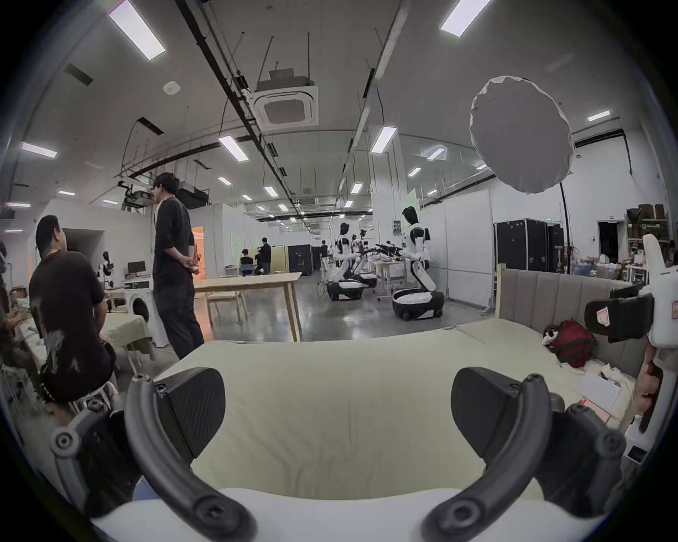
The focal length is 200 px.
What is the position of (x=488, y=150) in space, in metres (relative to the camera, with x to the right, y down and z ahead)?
(1.118, -0.911, 1.046)

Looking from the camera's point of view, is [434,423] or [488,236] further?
[488,236]

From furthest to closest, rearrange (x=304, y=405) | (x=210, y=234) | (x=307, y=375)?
(x=210, y=234) → (x=307, y=375) → (x=304, y=405)

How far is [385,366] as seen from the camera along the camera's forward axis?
0.80m

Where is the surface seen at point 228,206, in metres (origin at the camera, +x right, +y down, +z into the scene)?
(-4.066, -2.382, 6.408)

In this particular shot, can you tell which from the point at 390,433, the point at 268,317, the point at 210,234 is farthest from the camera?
the point at 210,234

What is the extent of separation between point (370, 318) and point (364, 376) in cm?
210.9

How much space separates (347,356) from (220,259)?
6.80 m

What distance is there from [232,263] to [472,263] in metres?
7.20

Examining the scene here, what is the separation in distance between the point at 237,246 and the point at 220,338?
5.71 meters

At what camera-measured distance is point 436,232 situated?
134.04 inches

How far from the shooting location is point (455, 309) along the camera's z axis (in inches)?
107.98

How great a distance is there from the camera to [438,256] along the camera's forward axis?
3454 millimetres

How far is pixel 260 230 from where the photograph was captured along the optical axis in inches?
310.04

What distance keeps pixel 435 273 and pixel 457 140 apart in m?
5.98

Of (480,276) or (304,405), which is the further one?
(480,276)

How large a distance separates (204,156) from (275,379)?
8.41m

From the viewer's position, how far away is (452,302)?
3.09 m

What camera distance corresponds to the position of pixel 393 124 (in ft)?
16.82

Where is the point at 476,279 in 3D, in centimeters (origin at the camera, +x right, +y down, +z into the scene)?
(208.4, 12.4, 259.5)

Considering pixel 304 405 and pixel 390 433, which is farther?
pixel 304 405

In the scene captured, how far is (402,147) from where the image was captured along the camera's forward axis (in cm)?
649.0

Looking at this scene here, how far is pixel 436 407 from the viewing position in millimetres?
494
